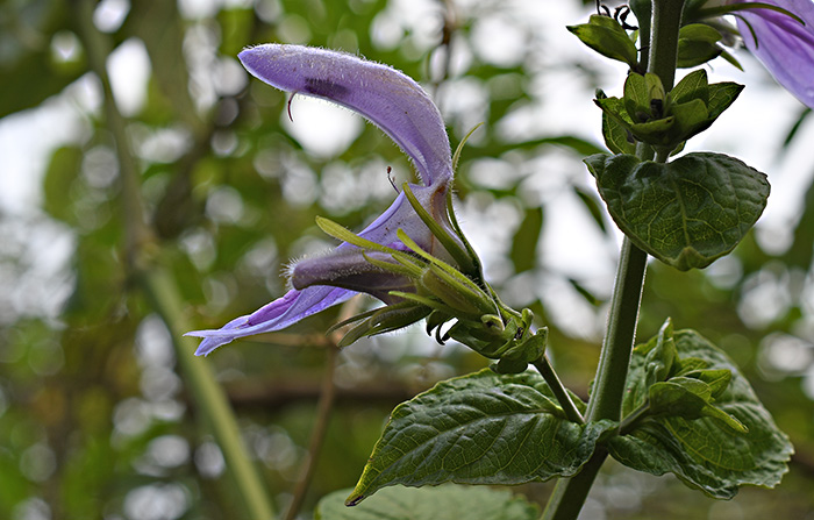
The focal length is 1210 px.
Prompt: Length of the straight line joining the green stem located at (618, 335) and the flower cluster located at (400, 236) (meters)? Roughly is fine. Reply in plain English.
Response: A straight line from the green stem located at (618, 335) to the flower cluster located at (400, 236) would be 0.03 meters long.

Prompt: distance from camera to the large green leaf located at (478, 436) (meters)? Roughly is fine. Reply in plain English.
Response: The camera sees the large green leaf located at (478, 436) at a depth of 0.16 meters.

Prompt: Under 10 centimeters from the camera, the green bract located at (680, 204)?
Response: no

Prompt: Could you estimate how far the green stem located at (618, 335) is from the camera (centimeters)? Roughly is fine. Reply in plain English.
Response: Relative to the camera, the green stem located at (618, 335) sits at a depth of 16 centimeters.

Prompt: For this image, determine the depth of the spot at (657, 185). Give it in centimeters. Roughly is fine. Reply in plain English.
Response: The spot at (657, 185) is at a depth of 15 centimeters.

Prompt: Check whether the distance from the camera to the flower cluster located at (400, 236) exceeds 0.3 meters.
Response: no

